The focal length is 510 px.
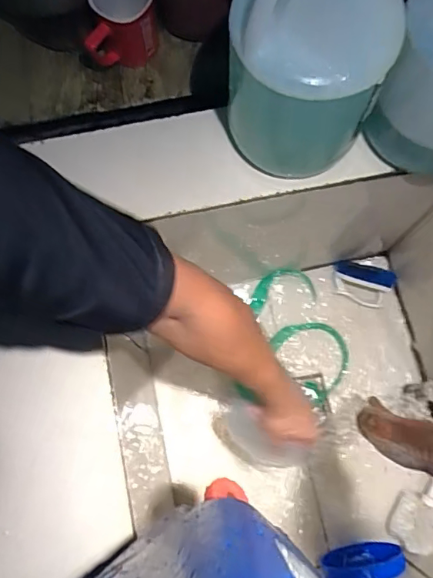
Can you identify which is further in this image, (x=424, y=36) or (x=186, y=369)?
(x=186, y=369)

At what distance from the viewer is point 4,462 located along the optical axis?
520 mm

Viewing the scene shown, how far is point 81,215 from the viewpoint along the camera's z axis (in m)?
0.300

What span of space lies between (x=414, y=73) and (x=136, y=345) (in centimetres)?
61.6

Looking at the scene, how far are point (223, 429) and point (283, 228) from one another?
1.204ft

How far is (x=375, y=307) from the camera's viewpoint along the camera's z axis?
0.906 meters

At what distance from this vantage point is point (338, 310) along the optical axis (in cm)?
92.1

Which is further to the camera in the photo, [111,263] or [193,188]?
[193,188]

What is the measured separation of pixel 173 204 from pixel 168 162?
0.052 m

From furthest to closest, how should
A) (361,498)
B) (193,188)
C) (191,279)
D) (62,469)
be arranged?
(361,498)
(193,188)
(62,469)
(191,279)

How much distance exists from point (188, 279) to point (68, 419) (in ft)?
0.753

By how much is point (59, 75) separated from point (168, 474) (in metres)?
0.646

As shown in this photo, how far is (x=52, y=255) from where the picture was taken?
0.287 meters

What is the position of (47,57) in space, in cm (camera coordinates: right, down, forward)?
(-23.6, -32.3, 70.7)

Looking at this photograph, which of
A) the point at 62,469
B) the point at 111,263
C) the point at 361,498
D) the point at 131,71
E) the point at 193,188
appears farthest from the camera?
the point at 361,498

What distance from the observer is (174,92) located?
69.1cm

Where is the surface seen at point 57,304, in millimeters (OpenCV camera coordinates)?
(-96, 9, 308)

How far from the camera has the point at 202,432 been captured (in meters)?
0.878

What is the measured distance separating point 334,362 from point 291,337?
0.088m

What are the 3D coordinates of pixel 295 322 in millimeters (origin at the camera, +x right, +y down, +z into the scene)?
(144, 60, 929)

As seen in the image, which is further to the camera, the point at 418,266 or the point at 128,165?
the point at 418,266

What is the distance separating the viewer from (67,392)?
536mm

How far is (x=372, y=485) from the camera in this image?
84.3 centimetres
